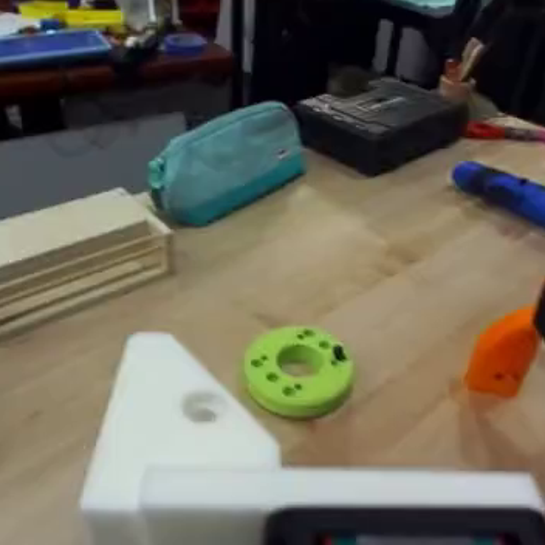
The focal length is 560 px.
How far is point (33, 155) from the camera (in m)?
1.457
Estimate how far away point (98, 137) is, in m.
1.555
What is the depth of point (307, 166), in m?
0.796
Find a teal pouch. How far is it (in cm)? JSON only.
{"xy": [228, 160], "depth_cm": 66.2}
